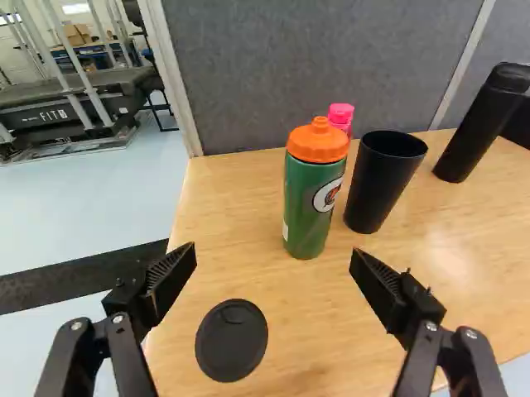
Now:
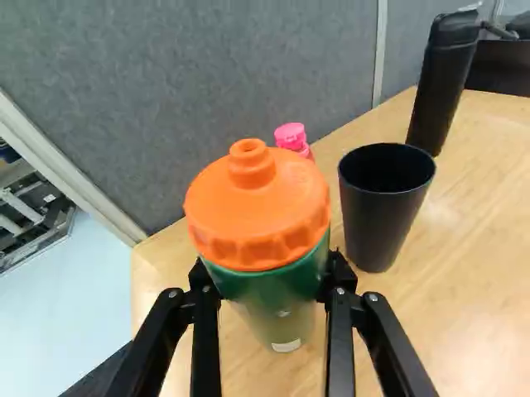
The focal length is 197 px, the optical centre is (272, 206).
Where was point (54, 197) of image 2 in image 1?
[127, 111]
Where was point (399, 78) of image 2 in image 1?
[465, 113]
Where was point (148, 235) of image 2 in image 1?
[203, 154]
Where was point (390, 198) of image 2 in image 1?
[386, 159]
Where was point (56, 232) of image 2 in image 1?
[116, 141]
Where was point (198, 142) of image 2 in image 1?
[269, 98]
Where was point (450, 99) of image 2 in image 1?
[486, 135]
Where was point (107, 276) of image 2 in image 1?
[144, 190]
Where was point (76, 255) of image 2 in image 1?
[125, 165]
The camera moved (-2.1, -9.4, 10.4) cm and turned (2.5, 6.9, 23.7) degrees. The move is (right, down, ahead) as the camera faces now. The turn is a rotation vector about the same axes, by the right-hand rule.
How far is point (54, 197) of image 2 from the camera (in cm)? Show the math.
Same point in image 1: (127, 111)
Lens distortion: too large to triangulate
Estimated depth: about 174.8 cm
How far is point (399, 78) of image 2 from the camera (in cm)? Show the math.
Same point in image 1: (465, 113)
Lens distortion: too large to triangulate
Estimated depth: about 70.8 cm
